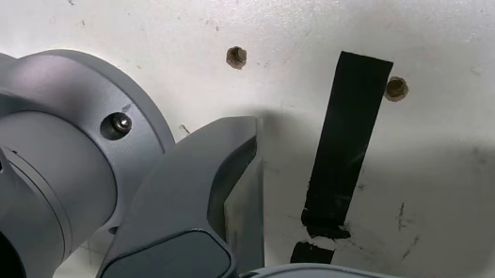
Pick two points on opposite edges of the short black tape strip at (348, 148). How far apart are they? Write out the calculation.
Actual size ≈ 1.9 cm
Edge pixels: (319, 141), (365, 153)
Size in the image = sqrt((365 - 319)^2 + (153 - 141)^2) = 48 px
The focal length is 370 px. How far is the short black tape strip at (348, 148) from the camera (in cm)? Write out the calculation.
Distance = focal length * actual size / size in the image = 370 * 1.9 / 48 = 14.6 cm
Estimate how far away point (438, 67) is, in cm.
12.7
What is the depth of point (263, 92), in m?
0.15
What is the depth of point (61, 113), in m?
0.15
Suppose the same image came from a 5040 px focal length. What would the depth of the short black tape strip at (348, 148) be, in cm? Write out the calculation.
Distance = focal length * actual size / size in the image = 5040 * 1.9 / 48 = 199.5 cm
